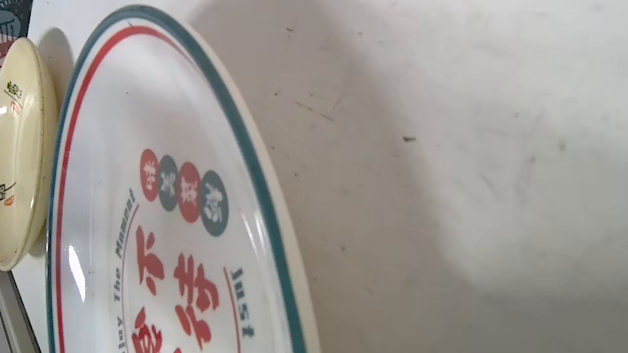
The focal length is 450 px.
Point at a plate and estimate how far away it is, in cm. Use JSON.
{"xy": [22, 115], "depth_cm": 35.8}
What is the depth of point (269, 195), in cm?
8.4
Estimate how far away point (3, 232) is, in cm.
34.9
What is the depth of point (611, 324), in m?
0.08
